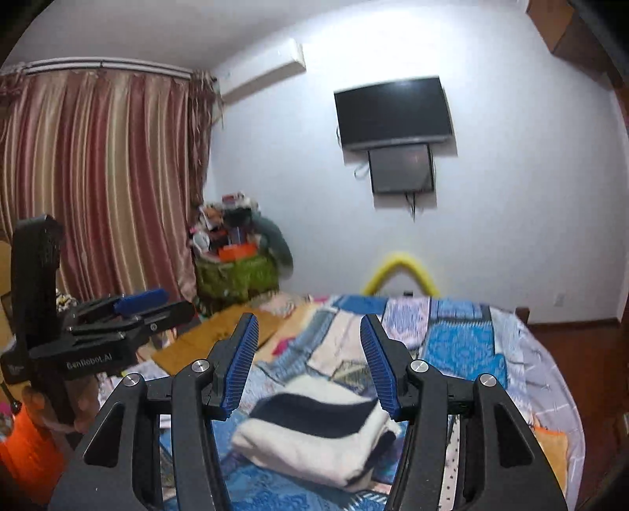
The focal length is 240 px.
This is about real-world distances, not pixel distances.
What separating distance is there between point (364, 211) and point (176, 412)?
1.648 meters

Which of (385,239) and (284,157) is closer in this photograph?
(385,239)

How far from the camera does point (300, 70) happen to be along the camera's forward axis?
150.0cm

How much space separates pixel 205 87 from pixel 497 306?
312.7 cm

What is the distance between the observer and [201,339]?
0.882 meters

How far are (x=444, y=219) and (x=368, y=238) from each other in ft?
1.757

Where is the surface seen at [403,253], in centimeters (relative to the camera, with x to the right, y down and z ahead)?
(64.4, -5.0, 153.6)

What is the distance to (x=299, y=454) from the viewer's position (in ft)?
0.768

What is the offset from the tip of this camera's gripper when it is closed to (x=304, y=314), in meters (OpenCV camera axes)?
(-0.009, 0.173, 0.802)

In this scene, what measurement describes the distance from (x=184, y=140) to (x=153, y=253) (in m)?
1.063

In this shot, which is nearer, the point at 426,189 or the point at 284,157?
the point at 426,189

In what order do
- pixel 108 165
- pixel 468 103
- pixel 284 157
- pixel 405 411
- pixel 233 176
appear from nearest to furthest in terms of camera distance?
pixel 405 411 → pixel 468 103 → pixel 108 165 → pixel 284 157 → pixel 233 176

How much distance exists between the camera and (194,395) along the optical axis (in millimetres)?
63

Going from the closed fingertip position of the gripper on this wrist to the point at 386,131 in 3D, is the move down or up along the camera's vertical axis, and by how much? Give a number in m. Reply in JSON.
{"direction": "up", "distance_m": 0.847}

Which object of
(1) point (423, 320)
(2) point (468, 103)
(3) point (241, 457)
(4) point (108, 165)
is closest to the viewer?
(3) point (241, 457)

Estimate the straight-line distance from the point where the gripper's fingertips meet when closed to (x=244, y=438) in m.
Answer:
0.296

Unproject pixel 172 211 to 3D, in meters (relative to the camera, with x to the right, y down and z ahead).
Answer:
(-1.124, -0.411, 1.791)

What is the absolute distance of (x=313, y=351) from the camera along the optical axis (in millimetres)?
728

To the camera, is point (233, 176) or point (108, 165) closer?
point (108, 165)

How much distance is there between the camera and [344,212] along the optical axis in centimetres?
167.4

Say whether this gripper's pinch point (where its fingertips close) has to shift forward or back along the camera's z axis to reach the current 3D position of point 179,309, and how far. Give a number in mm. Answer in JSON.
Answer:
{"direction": "forward", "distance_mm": 33}

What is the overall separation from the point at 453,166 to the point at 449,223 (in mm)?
370

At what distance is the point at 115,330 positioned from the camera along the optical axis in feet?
0.365

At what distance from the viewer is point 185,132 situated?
5.917 ft

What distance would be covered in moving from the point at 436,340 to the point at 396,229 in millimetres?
1020

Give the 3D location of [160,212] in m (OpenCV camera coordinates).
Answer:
(-1.160, -0.379, 1.648)

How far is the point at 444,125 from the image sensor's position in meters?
1.122
